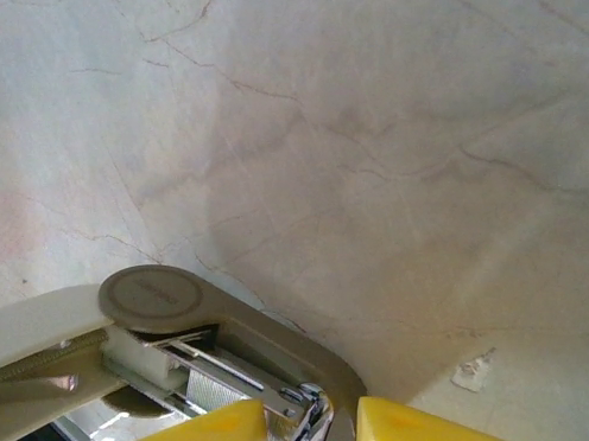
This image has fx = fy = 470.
**Question:** For this image, determine the depth of point [340, 138]. Report lengths in inches. Digits only.
**Answer:** 3.1

**Question:** Can you estimate how far point [352, 199] is from point [340, 138] (inches)? Digits only.
**Answer:** 0.4

**Question:** What's the range from the camera to point [144, 126] (inches)? Digits only.
**Answer:** 4.5

**Question:** Estimate the distance between the camera and point [567, 430]. Report lengths in inches. Digits only.
**Answer:** 2.8

**Question:** Which is nearer in depth, point [417, 132] or point [149, 141]?
**Answer:** point [417, 132]

**Question:** is point [352, 199] nearer to camera compared to point [191, 152]
Write 1 for yes and 0 for no.
**Answer:** 1

